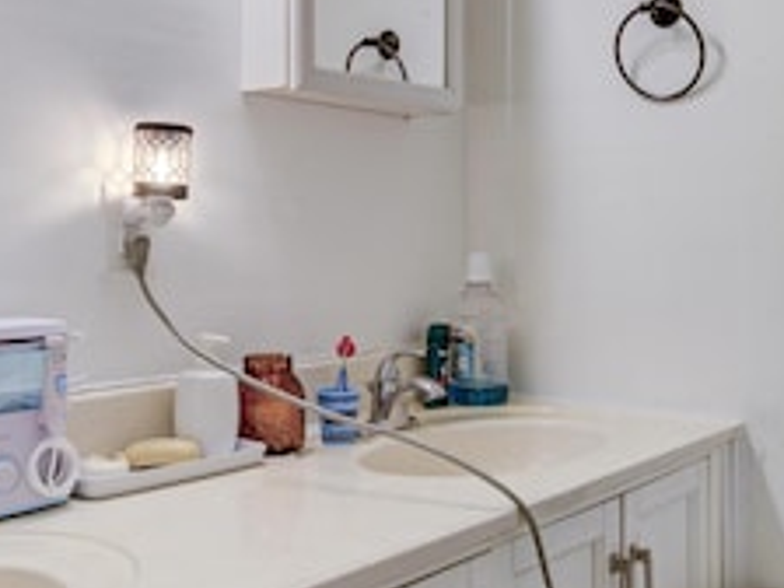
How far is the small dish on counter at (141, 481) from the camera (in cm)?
131.4
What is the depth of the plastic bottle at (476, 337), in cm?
193.8
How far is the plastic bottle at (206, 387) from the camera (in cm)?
141.1
